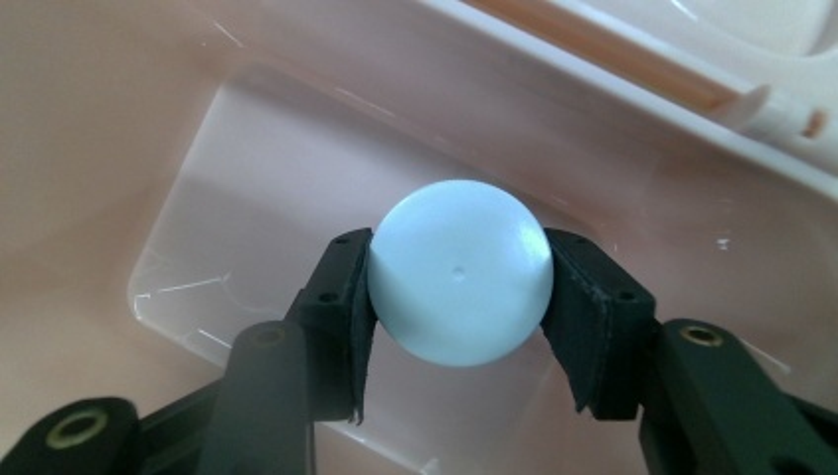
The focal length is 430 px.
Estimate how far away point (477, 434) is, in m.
0.21
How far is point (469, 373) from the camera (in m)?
0.21
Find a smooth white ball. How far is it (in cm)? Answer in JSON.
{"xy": [461, 258], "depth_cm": 9.2}
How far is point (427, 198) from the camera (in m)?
0.09
